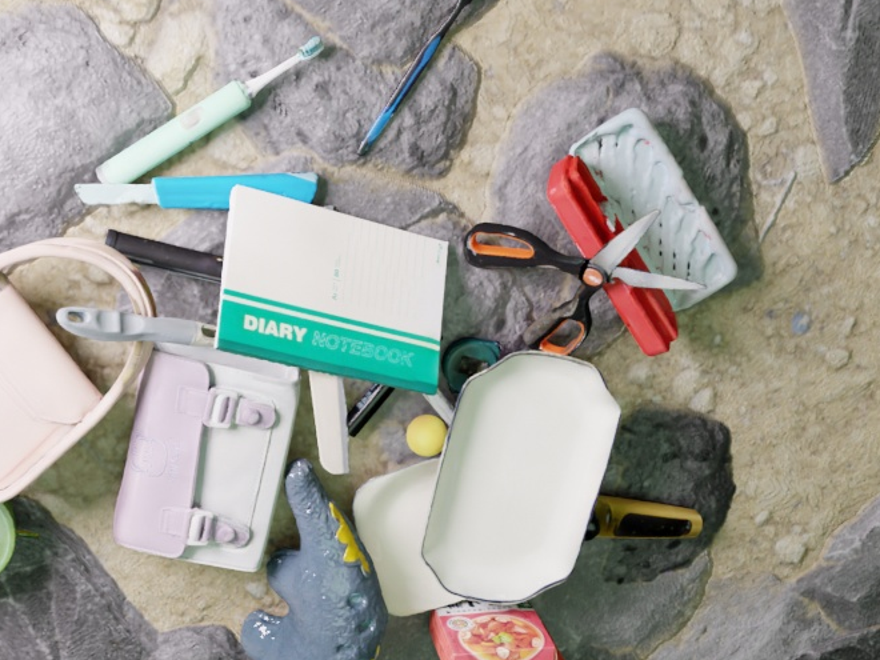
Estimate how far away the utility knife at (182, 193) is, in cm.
106.0
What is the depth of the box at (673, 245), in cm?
111.9
